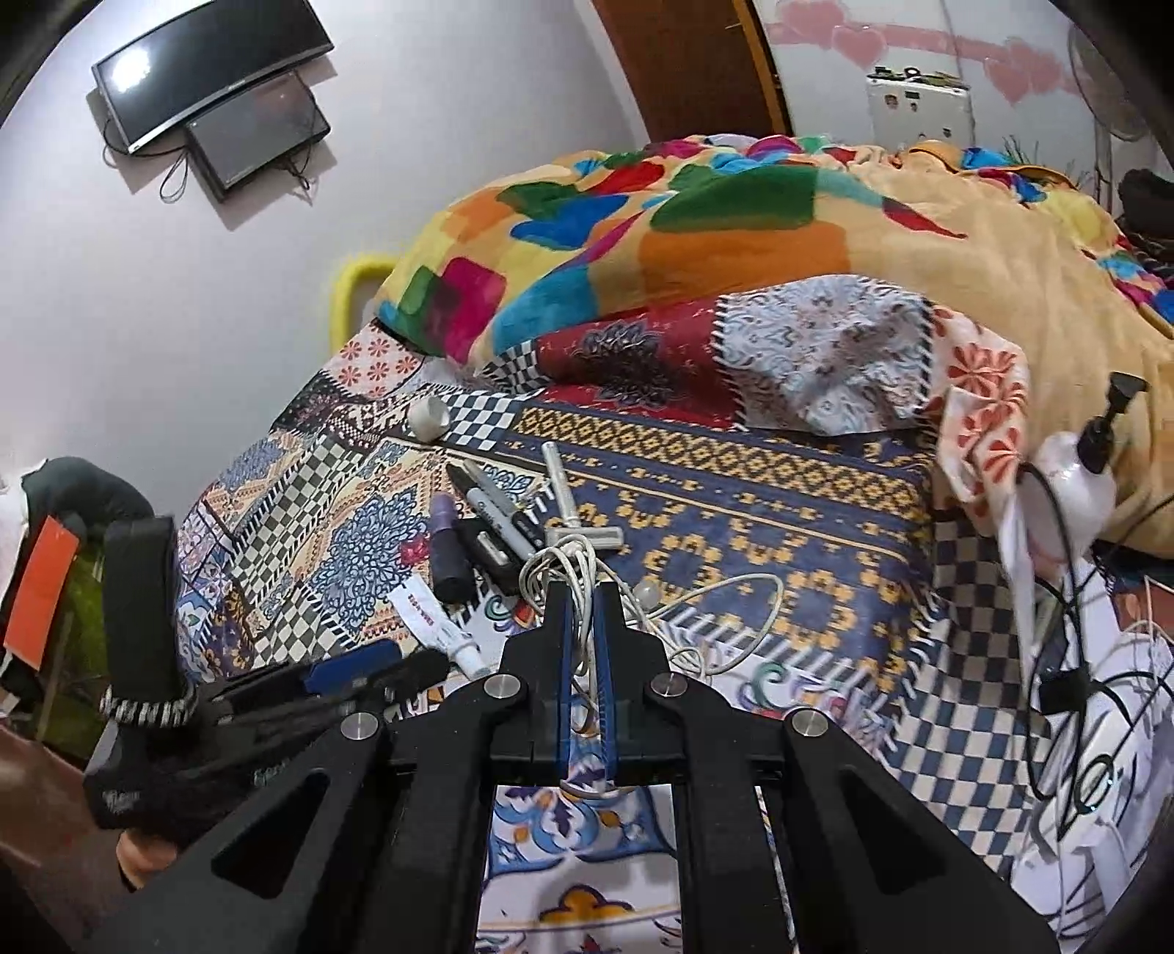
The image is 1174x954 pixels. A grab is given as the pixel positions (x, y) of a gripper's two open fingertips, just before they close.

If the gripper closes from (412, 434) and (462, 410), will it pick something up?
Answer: Yes

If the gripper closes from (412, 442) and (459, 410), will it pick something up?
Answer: Yes

